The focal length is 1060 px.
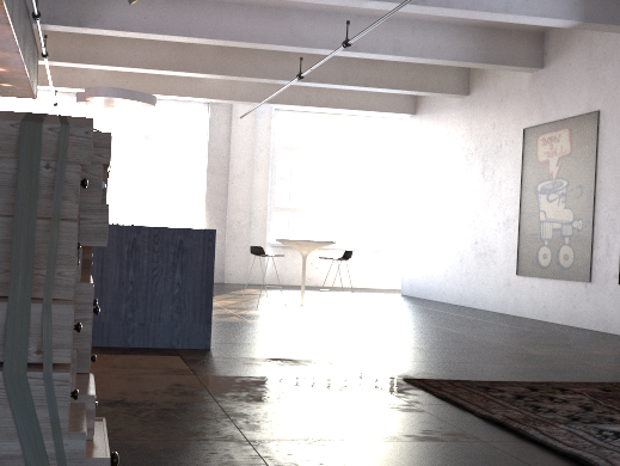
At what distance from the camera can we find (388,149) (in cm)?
2335

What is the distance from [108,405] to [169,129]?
1701 cm

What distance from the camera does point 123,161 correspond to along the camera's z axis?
21.9 m

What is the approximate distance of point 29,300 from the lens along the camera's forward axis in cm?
312

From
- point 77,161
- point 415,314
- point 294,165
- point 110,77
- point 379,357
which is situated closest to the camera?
point 77,161

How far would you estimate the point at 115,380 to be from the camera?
6.36 metres

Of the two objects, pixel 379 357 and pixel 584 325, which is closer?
pixel 379 357

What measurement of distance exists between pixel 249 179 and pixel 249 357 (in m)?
14.5

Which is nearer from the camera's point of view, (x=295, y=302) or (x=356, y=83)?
(x=295, y=302)

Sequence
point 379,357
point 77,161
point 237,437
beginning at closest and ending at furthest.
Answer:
1. point 77,161
2. point 237,437
3. point 379,357

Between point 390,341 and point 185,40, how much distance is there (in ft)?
18.9

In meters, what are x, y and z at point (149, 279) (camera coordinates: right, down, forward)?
(-1.26, 0.36, 8.37)

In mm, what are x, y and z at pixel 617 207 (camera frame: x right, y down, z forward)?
(3617, -301, 12434)

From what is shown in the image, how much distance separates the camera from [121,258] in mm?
8320

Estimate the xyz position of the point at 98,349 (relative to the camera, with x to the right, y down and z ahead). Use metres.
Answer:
(-1.61, 0.89, 8.07)

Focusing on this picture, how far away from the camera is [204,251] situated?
846cm

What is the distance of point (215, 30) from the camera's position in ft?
45.1

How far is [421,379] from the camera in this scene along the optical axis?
702 centimetres

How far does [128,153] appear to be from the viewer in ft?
71.8

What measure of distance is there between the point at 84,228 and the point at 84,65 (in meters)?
13.1

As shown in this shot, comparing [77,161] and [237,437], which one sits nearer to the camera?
[77,161]

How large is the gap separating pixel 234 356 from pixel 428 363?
4.88ft

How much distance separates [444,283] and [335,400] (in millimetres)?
12437
